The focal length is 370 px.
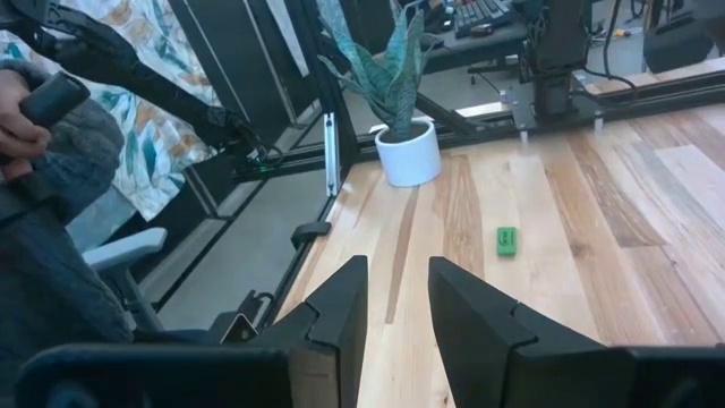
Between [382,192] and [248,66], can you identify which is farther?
[248,66]

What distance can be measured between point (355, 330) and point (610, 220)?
42.1cm

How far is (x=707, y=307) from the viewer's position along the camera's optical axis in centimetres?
29.1

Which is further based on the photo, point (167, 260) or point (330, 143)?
point (167, 260)

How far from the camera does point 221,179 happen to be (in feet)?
8.93

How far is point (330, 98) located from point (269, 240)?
168.4 cm

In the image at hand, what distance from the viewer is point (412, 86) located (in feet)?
1.71

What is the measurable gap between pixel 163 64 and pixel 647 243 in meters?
2.72

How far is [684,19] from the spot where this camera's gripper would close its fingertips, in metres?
0.20

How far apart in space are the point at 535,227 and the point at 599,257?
77 mm

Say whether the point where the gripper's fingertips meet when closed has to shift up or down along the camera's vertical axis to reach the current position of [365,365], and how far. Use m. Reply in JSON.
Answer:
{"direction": "down", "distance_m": 0.127}

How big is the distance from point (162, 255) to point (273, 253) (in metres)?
0.81

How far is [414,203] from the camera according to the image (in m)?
0.54

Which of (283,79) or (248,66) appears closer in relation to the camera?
(248,66)

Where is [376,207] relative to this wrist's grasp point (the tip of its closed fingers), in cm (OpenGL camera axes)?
(0.9, 1.6, -44.8)

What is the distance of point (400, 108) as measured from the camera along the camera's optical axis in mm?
536

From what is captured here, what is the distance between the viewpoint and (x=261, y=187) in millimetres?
2921

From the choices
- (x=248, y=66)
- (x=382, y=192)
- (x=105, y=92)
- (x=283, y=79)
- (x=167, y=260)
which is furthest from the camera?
(x=283, y=79)

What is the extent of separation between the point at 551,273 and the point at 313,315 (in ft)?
1.17

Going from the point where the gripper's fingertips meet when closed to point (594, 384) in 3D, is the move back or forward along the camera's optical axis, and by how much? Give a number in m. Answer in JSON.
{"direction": "back", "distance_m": 0.068}

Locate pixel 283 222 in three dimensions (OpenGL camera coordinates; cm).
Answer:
(-50.6, -10.2, -233.2)

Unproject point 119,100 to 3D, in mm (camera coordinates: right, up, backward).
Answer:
(-1340, 583, -2002)

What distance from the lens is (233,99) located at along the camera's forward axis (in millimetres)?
3016

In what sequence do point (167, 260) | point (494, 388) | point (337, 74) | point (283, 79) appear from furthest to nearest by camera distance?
point (283, 79) > point (167, 260) > point (337, 74) > point (494, 388)

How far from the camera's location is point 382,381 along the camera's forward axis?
1.047 ft

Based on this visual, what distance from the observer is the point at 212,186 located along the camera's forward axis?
8.620 feet

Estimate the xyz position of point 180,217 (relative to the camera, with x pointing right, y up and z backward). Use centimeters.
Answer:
(-118.1, -6.7, -236.5)
